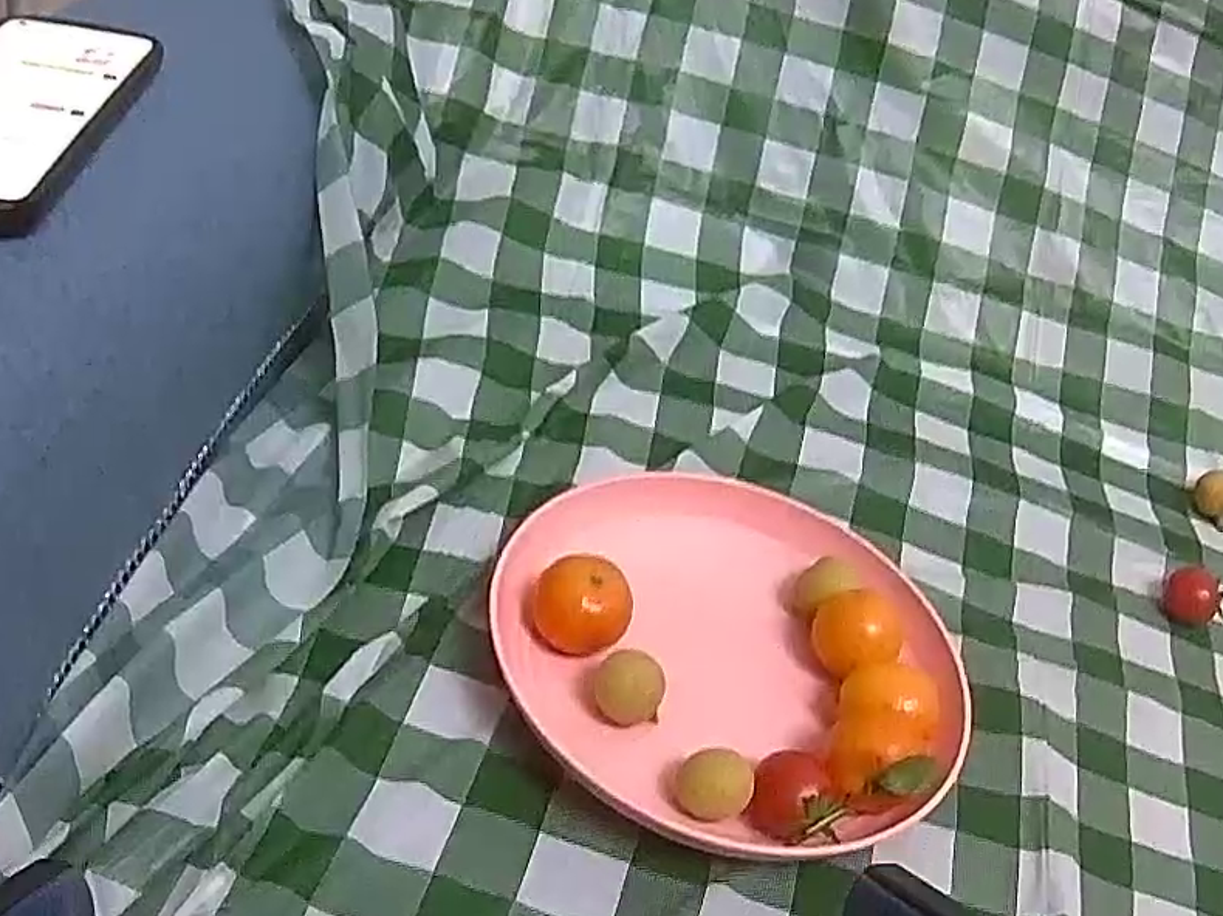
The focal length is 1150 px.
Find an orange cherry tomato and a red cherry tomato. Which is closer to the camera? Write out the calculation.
Orange cherry tomato: pixel (579, 598), depth ≈ 43.1 cm
Red cherry tomato: pixel (1189, 598), depth ≈ 50.9 cm
Depths: 43.1 < 50.9
Closer: orange cherry tomato
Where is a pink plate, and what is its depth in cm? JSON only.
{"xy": [708, 556], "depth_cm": 49.2}
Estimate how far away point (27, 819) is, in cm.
31.2
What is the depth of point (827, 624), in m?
0.45
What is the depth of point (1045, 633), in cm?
50.3
